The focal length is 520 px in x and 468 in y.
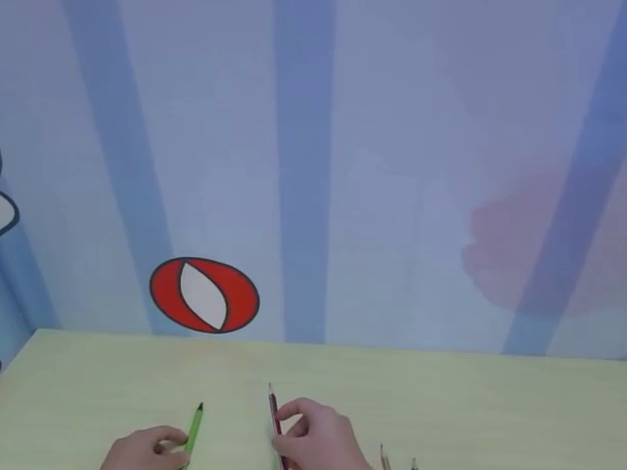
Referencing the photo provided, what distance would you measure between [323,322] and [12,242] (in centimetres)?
40.5

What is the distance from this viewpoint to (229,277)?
640 millimetres

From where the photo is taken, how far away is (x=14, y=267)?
0.651 metres

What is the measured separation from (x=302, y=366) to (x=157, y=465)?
240mm

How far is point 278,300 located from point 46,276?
0.307m

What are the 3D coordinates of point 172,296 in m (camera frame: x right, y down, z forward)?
(-0.183, 0.089, 0.663)

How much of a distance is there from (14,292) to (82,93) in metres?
0.314

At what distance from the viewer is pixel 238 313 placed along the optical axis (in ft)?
2.190

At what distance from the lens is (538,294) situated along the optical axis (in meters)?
0.624

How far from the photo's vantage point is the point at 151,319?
691 mm

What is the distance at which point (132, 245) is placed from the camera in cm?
62.3

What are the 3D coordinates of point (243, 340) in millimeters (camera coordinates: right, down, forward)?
(-96, 161, 698)

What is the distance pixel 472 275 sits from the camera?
2.042ft

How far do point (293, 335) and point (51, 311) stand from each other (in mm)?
335

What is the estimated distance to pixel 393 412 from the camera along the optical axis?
0.574 m

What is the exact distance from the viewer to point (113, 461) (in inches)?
17.66

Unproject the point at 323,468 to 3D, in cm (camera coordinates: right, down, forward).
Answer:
(0.8, 22.0, 42.5)
